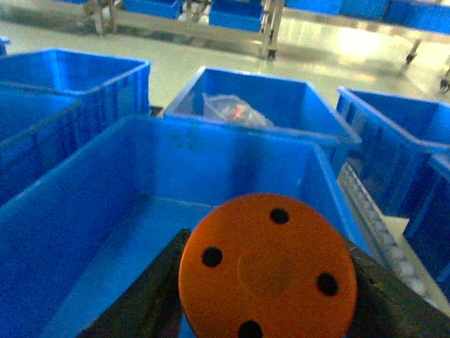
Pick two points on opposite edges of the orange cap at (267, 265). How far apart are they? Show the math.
Actual span: about 4.3 cm
Edge pixels: (179, 265), (353, 265)
Span in the image = 353 - 179 = 174 px
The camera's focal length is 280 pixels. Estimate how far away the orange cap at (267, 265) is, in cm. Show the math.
Depth = focal length * actual span / span in the image = 280 * 4.3 / 174 = 6.9 cm
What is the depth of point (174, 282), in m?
0.072
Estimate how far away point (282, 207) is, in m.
0.075
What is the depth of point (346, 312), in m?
0.065
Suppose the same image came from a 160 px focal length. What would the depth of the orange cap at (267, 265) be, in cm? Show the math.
Depth = focal length * actual span / span in the image = 160 * 4.3 / 174 = 4.0 cm
